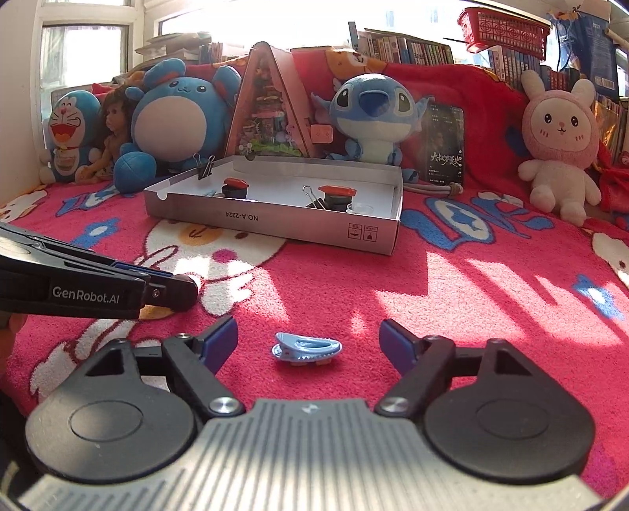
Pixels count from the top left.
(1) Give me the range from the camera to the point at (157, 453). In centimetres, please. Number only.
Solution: 4
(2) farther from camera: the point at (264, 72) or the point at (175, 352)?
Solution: point at (264, 72)
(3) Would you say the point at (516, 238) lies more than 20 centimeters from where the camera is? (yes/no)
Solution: yes
